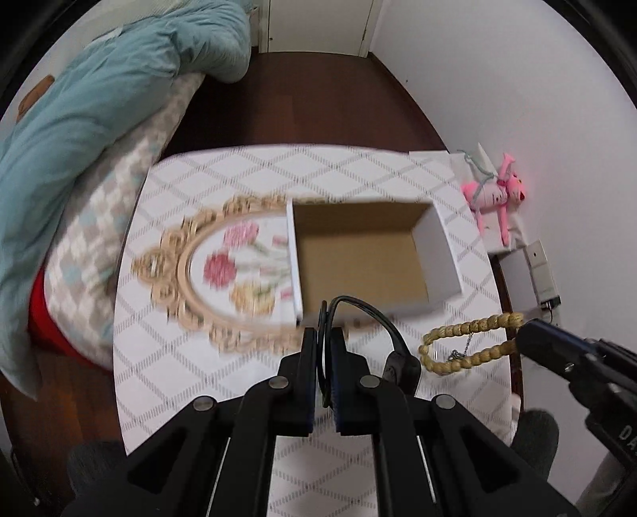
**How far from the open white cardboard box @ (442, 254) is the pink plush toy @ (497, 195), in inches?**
Best guess: 25.2 in.

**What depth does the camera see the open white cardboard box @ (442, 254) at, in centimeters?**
26.5 cm, roughly.

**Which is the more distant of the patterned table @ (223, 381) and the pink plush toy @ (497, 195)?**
That would be the pink plush toy.

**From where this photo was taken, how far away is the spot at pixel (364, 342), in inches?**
Roughly 10.7 in.

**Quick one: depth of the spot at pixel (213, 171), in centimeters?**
The spot at pixel (213, 171) sits about 33.4 cm away.

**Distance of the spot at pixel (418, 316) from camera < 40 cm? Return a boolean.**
true

